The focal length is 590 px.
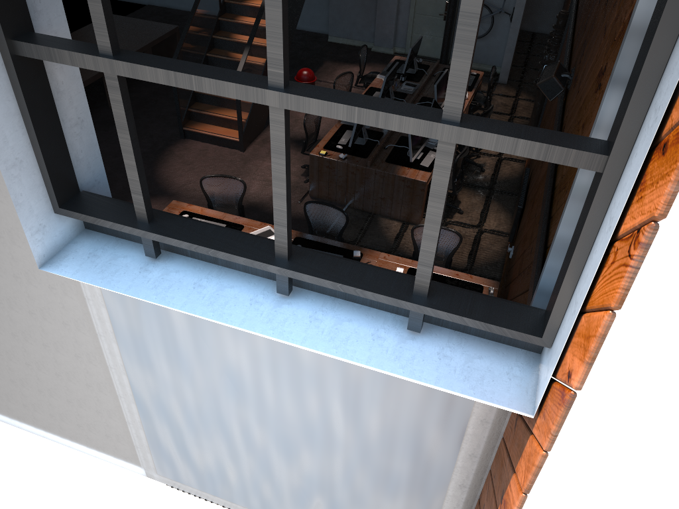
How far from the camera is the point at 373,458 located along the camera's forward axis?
12.9 feet

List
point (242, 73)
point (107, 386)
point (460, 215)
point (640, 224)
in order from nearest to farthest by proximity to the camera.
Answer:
point (640, 224)
point (242, 73)
point (107, 386)
point (460, 215)

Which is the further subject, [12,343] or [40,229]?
[12,343]

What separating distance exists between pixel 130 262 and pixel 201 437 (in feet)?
7.10

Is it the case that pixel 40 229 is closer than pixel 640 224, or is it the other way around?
pixel 640 224

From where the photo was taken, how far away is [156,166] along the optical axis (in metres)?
9.39

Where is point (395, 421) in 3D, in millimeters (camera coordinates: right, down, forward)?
(342, 1017, 3587)

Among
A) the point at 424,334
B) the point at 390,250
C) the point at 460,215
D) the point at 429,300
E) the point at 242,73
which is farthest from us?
the point at 460,215

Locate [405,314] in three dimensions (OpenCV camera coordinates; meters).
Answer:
(0.30, 0.27, 2.66)

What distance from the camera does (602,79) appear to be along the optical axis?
298 cm

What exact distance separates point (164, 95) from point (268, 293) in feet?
31.8

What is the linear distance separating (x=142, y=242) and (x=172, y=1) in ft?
46.7

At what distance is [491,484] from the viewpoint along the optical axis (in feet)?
10.8

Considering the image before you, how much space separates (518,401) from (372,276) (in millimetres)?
772

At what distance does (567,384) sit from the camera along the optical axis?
6.18 ft

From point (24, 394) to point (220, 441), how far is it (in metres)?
1.99

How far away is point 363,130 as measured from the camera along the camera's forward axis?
859 centimetres

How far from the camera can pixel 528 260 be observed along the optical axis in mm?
4765

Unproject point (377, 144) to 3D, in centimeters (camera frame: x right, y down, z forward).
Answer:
(57, -163, 872)

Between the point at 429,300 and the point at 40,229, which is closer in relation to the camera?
the point at 429,300

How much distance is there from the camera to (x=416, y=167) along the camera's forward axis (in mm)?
8261

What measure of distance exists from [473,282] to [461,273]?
0.61ft

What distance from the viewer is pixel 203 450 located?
468 cm
